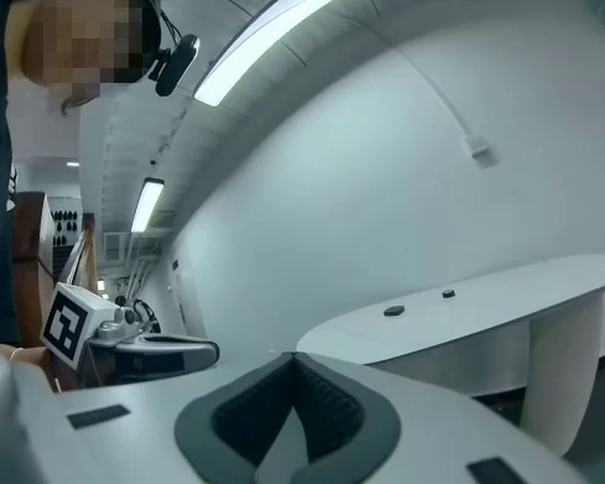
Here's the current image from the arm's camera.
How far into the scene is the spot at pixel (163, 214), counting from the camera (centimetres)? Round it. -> Estimated at 269 cm.
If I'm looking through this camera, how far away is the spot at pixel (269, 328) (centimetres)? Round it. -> Roughly 153 cm from the viewpoint.
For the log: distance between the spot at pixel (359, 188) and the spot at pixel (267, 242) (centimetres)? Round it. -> Roughly 83 cm.
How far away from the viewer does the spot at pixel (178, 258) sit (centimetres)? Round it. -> Depth: 268 cm.
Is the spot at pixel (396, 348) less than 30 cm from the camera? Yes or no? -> no
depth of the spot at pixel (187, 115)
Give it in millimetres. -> It's 1431 mm away.
